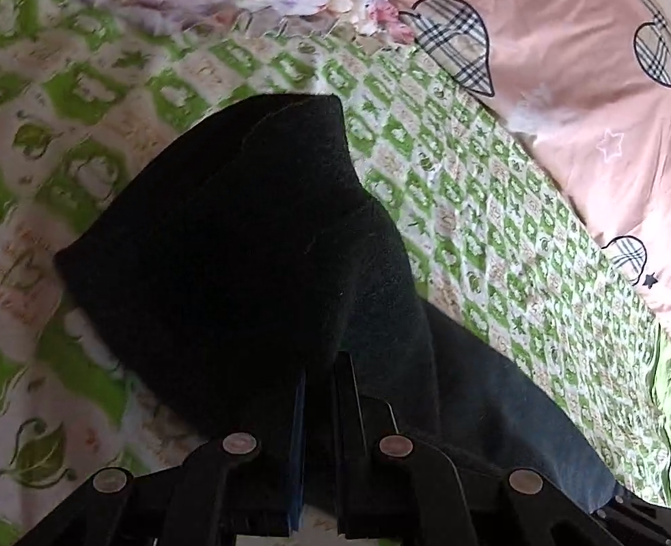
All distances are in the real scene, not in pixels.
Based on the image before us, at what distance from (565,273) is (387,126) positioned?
0.389 metres

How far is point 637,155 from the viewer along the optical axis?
1.894 feet

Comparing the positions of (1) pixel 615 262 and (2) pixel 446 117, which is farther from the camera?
(1) pixel 615 262

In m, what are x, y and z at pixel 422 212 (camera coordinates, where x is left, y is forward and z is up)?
(-0.077, 0.364, 0.053)

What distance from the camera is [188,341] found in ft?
0.445

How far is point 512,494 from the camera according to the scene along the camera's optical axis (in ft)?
0.216

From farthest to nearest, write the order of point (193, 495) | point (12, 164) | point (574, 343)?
point (574, 343) → point (12, 164) → point (193, 495)

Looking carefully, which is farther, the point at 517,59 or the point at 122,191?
the point at 517,59

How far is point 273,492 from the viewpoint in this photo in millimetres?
68

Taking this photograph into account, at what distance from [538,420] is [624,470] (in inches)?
12.69

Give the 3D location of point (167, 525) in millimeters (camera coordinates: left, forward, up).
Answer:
(26, 55, -41)

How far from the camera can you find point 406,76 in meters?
0.497

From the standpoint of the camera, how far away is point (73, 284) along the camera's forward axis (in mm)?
129

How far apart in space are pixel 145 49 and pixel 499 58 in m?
0.526

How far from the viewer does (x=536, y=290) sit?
46.8 centimetres

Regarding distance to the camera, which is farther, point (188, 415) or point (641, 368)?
point (641, 368)

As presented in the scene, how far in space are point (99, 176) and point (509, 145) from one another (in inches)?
23.03

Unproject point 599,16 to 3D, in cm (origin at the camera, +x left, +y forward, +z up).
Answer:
(-41.0, 46.0, 38.1)

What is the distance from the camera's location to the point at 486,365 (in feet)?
0.842

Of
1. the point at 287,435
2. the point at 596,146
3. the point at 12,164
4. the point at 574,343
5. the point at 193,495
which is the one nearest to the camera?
the point at 193,495

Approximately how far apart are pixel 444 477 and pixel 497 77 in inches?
24.90

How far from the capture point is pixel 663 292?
0.752m

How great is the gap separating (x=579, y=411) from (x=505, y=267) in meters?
0.194
